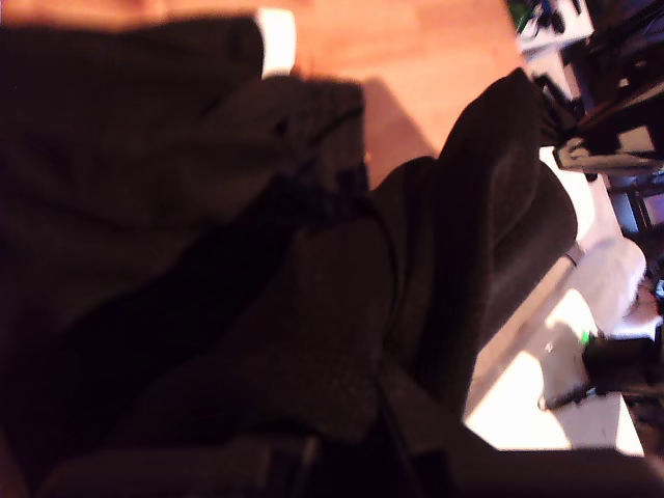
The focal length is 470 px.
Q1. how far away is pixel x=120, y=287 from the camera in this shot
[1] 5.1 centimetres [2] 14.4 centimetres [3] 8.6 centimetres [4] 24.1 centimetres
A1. [4]

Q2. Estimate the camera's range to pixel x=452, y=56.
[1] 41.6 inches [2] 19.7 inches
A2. [2]

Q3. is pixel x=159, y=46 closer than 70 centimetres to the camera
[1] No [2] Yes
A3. [2]

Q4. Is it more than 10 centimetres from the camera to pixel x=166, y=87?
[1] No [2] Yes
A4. [2]

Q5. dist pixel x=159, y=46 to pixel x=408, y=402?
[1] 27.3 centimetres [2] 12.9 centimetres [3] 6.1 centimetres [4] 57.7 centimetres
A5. [1]

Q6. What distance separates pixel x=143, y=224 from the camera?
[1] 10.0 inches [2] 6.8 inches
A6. [1]

